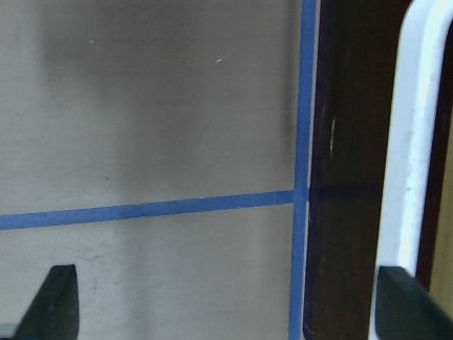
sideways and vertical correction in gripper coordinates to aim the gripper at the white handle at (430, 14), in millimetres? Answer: The gripper should go 68 millimetres to the right and 71 millimetres up.
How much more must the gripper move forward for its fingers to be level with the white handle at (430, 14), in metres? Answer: That'd be 0.014 metres.
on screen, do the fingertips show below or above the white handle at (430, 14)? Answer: The fingertips appear below the white handle at (430, 14) in the shot.
